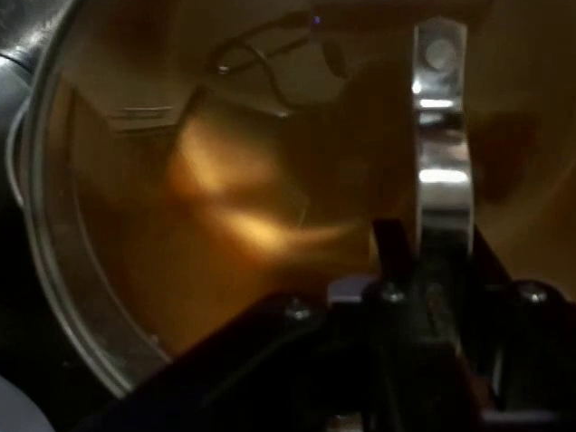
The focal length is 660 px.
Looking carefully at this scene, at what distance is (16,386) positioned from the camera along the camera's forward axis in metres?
0.44

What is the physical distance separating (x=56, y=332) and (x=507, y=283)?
0.36 meters

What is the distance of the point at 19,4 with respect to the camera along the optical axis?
34.5 centimetres

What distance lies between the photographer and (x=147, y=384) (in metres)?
0.10

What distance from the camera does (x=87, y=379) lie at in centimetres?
44.1

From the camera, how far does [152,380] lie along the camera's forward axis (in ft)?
0.34

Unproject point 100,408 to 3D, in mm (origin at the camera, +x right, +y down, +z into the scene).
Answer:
(-124, 127, 448)

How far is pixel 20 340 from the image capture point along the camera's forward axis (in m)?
0.43

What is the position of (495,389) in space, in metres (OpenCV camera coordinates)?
(0.041, 0.034, 0.131)

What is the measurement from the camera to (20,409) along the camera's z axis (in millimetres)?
399

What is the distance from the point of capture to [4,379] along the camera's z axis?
0.42 meters

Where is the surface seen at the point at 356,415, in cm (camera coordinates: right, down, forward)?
(1.5, 4.2, 14.3)

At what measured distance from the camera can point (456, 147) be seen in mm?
147

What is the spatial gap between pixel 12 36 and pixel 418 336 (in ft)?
1.04
